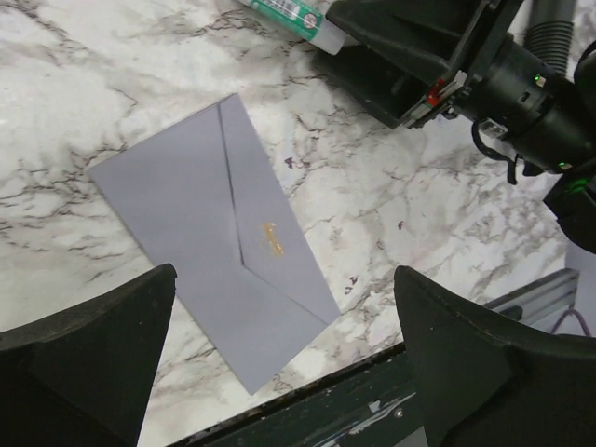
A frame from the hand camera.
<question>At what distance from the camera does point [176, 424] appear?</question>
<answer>27.8 cm</answer>
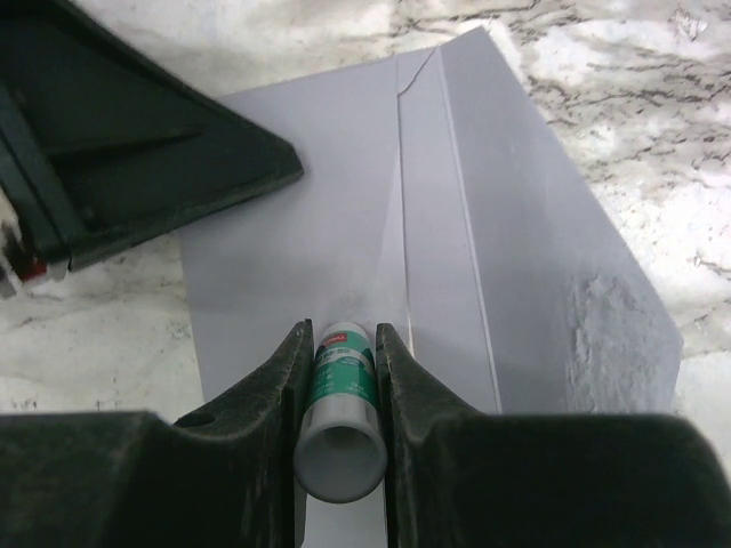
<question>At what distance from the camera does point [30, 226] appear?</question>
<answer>9.6 cm</answer>
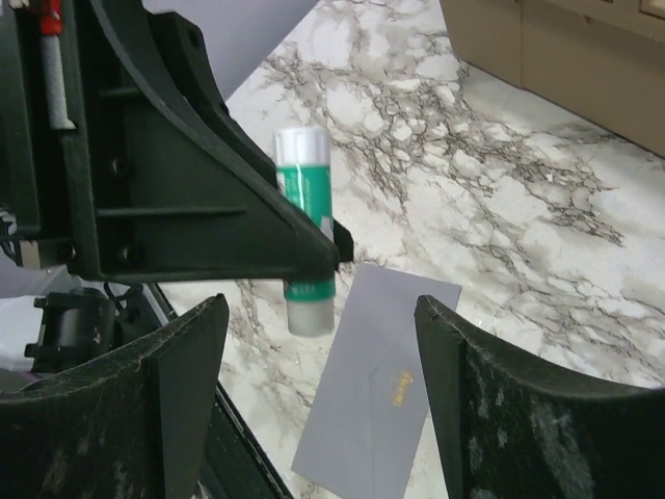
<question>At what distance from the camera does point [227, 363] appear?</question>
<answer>47.1 cm</answer>
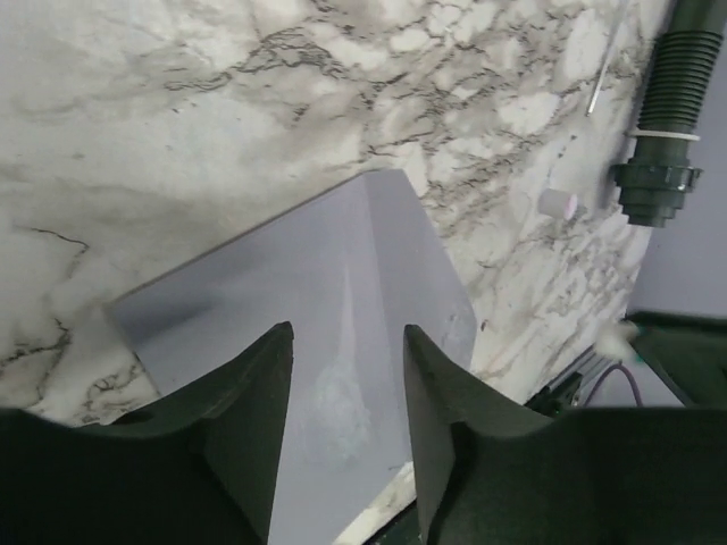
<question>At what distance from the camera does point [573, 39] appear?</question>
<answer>28.5 cm</answer>
